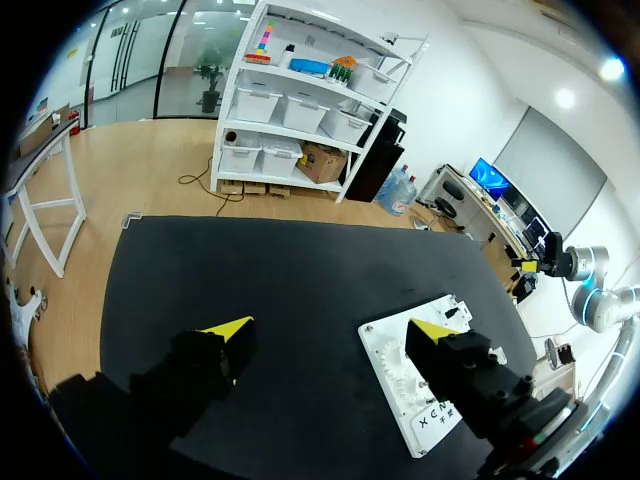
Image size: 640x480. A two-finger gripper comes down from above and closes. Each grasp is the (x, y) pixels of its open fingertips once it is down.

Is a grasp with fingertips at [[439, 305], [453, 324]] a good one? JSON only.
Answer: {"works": true}

